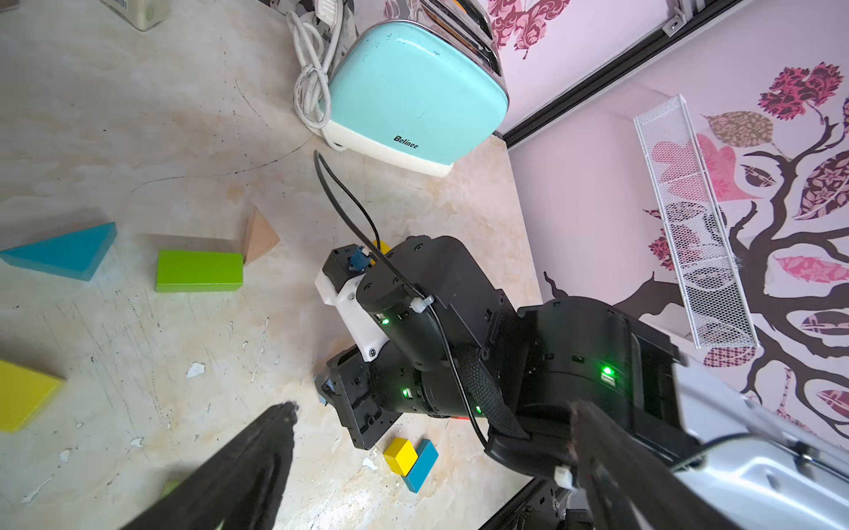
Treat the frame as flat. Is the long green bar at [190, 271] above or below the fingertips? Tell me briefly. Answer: The long green bar at [190, 271] appears above the fingertips in the frame.
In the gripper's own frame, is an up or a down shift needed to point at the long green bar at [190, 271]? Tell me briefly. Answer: Shift down.
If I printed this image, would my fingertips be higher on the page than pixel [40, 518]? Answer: Yes.
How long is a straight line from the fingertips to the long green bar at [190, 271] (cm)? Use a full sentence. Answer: Measured at the fingertips, my distance to the long green bar at [190, 271] is 25.7 cm.
